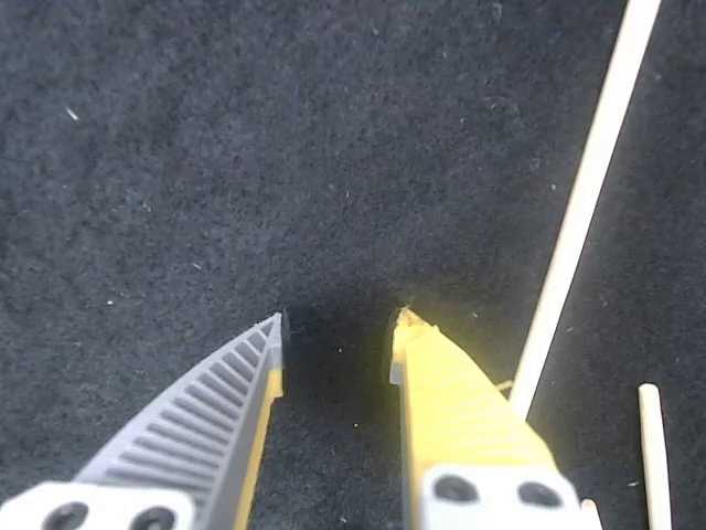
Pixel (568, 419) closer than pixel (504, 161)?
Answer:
No
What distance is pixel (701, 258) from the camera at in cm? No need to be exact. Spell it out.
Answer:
Thirteen centimetres
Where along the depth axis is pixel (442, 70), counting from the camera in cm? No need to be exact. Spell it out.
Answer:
Eleven centimetres
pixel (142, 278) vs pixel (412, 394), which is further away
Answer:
Pixel (142, 278)
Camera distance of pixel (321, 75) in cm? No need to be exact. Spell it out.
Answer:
Eleven centimetres
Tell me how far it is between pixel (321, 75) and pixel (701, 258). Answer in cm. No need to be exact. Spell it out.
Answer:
Ten centimetres
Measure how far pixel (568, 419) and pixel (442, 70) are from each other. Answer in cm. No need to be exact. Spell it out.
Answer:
Ten centimetres
